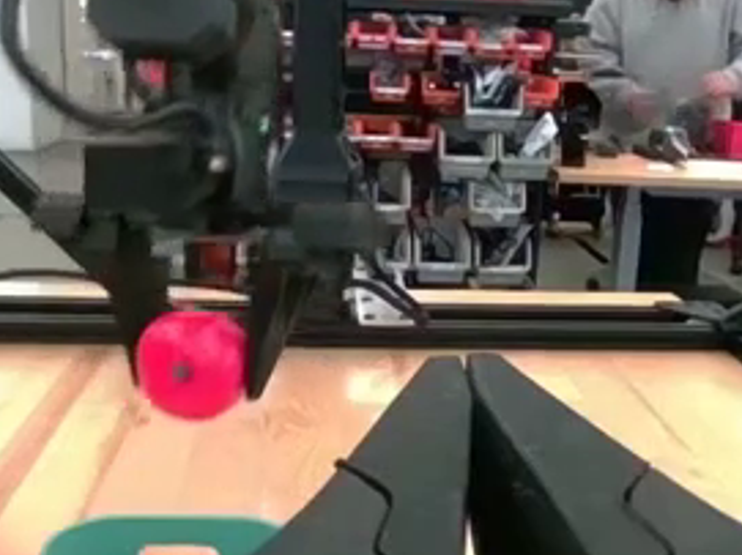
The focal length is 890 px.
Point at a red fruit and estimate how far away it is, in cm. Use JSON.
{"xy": [190, 343], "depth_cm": 43.5}
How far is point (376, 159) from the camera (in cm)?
226.9
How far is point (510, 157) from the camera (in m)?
2.229
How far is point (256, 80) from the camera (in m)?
0.429
